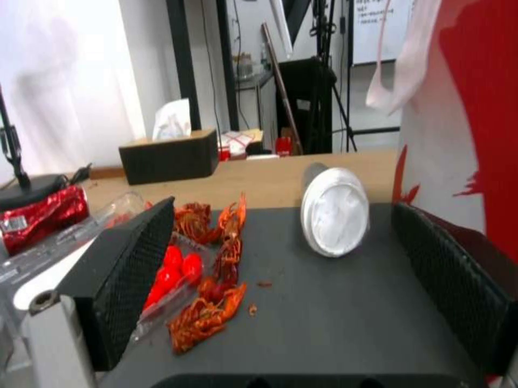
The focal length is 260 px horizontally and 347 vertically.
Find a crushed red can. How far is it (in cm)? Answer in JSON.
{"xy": [26, 225], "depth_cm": 46.6}
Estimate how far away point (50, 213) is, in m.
0.487
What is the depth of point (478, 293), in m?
0.074
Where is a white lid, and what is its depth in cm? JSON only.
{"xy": [335, 203], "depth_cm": 32.8}
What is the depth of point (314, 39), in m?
2.403
